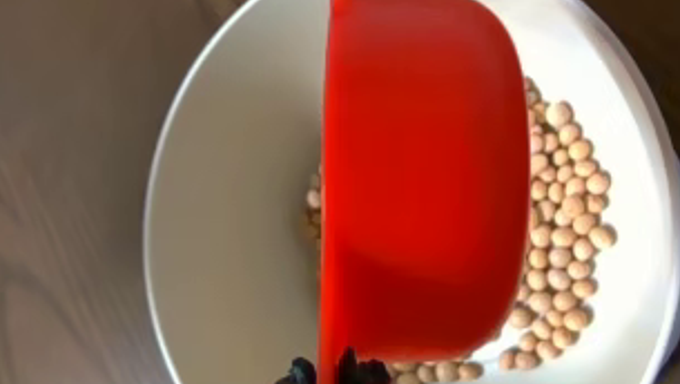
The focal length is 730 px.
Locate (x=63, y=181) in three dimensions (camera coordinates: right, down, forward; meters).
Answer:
(-0.167, -0.006, 0.430)

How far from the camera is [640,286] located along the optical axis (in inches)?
8.25

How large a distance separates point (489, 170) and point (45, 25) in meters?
0.421

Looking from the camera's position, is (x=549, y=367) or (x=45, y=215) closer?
(x=549, y=367)

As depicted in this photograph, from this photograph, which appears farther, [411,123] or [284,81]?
[284,81]

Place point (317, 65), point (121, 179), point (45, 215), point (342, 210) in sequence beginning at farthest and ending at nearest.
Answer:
point (45, 215) → point (121, 179) → point (317, 65) → point (342, 210)

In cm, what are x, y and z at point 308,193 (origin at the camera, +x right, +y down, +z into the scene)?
(-1.3, 0.0, 28.5)

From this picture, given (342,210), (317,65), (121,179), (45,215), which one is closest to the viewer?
(342,210)

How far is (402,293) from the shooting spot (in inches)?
3.82

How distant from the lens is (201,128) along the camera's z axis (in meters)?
0.250

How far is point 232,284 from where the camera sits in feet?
0.865

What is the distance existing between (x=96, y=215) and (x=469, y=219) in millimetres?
352

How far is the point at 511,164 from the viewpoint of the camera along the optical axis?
10.1 cm

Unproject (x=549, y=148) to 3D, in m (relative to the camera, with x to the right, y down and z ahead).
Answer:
(0.068, -0.014, 0.237)

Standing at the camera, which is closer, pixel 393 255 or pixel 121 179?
pixel 393 255

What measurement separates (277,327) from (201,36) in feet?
0.592

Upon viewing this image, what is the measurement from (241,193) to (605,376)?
137mm

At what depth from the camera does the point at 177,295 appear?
0.814 feet

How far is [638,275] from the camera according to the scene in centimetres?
21.6

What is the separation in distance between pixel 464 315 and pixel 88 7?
39.2 cm

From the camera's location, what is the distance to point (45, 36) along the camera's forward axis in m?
0.449

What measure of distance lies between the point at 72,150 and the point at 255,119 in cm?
21.0

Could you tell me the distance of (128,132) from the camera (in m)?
0.404
